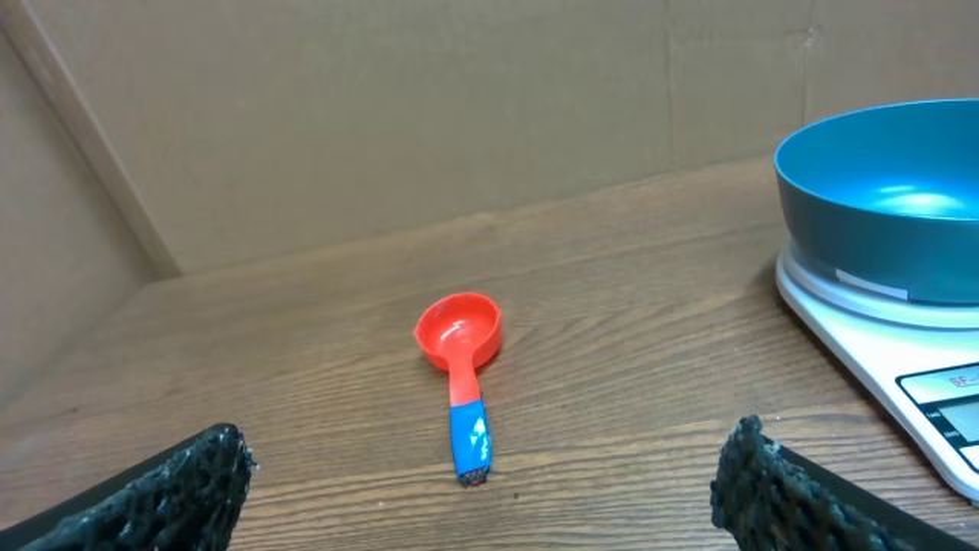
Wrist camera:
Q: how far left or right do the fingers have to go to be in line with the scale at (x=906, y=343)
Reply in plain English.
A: Just about 8.9 inches right.
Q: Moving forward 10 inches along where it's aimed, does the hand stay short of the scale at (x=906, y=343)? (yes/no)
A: no
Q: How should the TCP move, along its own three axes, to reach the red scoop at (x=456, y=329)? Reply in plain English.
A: Using the gripper's own axes, the move from the fingertips to the red scoop at (x=456, y=329) is 1.1 inches left, 5.3 inches down and 10.2 inches forward.
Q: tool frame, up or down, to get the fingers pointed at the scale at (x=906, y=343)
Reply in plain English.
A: For pointing at the scale at (x=906, y=343), the required vertical shift in the tool frame is down.
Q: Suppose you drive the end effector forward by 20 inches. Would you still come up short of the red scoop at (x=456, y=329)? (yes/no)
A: no
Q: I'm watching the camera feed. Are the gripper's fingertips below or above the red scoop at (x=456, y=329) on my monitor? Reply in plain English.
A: The gripper's fingertips appear below the red scoop at (x=456, y=329) in the photo.
